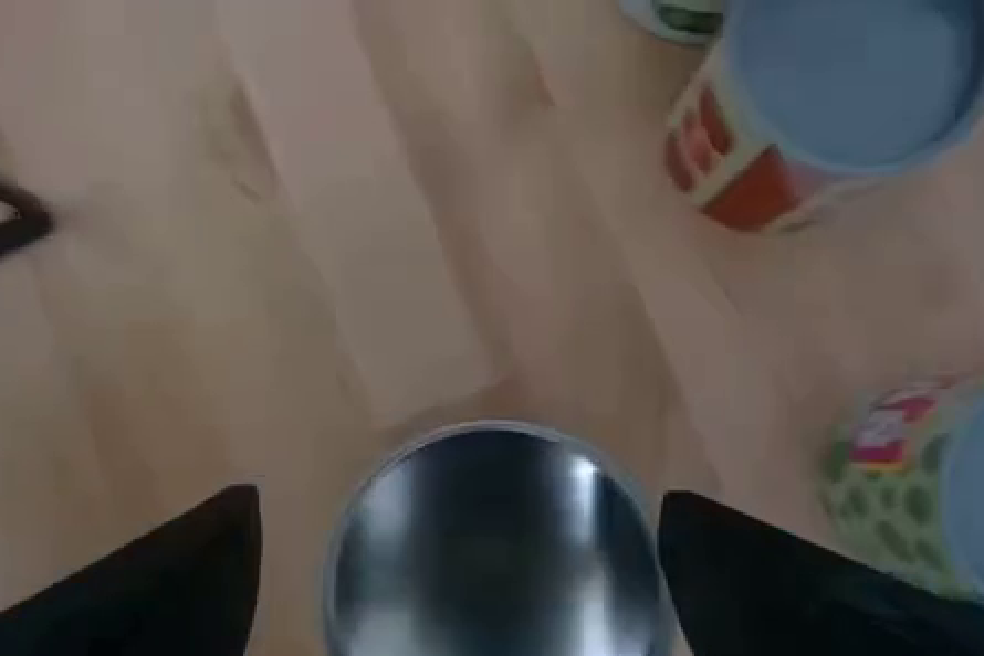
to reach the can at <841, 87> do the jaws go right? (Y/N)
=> Y
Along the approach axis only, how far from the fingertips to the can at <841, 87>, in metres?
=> Approximately 0.093 metres.
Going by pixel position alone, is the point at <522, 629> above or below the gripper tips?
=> Below.
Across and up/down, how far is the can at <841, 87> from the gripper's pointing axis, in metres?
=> 0.094 metres to the right; 0.069 metres up.
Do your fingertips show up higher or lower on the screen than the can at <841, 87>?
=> Lower.
